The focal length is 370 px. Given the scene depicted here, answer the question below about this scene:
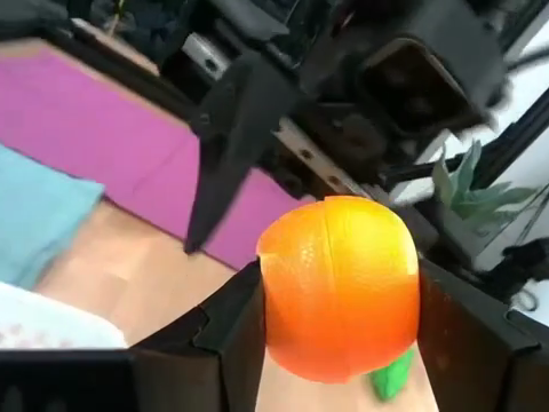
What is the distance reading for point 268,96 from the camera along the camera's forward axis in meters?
0.15

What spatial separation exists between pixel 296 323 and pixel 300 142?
0.12 metres

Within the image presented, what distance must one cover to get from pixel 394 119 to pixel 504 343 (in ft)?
0.45

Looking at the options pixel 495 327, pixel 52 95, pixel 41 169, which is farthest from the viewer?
pixel 52 95

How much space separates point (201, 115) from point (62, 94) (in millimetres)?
385

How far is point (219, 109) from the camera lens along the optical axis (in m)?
0.17

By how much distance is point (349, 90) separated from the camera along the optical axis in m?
0.17

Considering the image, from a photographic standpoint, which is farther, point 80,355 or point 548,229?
point 548,229

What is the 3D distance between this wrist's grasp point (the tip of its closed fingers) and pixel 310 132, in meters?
0.10

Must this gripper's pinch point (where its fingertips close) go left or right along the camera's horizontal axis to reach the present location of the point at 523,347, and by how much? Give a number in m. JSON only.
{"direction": "right", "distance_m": 0.021}

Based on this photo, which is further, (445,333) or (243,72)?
(243,72)

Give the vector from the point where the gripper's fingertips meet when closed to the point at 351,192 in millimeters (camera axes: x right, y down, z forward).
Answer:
(23, -27, 86)

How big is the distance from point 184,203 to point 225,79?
288 millimetres

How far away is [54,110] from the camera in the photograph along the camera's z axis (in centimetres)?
44.6

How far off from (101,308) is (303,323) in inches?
9.74

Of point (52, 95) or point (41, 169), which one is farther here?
point (52, 95)

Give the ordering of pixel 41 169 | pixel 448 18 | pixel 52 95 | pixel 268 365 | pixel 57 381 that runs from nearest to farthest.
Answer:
pixel 57 381 < pixel 448 18 < pixel 268 365 < pixel 41 169 < pixel 52 95

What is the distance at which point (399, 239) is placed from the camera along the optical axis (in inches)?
3.57

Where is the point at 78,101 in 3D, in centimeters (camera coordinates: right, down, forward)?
(-24.9, -13.4, 49.0)

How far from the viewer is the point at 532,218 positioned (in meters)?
3.26

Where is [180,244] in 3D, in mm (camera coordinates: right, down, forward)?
(-96, 39, 387)

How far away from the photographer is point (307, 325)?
8.6cm

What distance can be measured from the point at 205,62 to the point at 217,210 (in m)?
0.08

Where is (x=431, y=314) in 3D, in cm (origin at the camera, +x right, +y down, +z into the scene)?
(3.5, 2.4, 7.9)

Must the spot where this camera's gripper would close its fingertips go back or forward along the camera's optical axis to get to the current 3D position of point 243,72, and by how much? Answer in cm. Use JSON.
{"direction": "forward", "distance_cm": 4.8}

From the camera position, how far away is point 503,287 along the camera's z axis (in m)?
0.76

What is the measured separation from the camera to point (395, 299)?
0.279 ft
